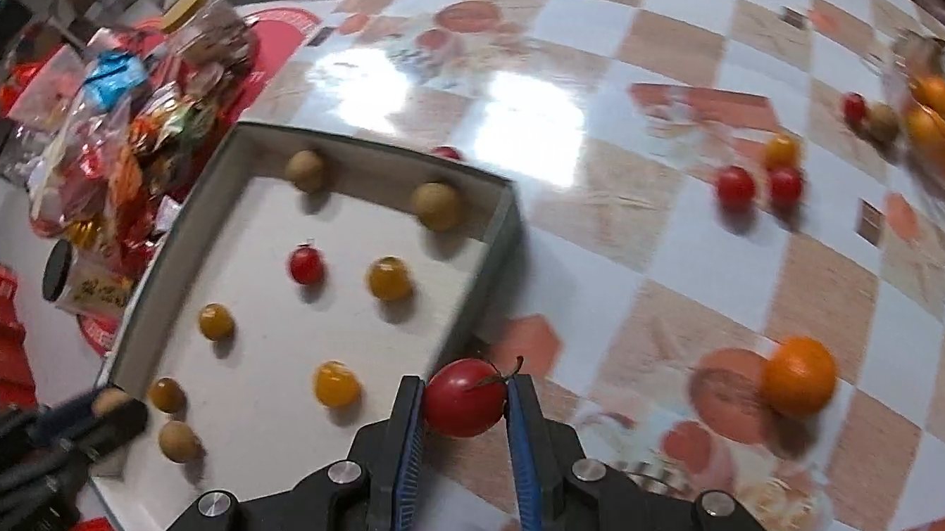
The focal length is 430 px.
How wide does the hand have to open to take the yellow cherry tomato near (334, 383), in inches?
Around 0.9 in

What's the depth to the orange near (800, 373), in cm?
Around 13.4 cm

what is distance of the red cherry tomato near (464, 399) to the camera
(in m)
Around 0.113 m

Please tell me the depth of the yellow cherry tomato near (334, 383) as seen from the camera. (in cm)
Around 19.2 cm

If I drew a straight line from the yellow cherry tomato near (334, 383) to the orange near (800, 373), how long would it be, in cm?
Around 20.5 cm

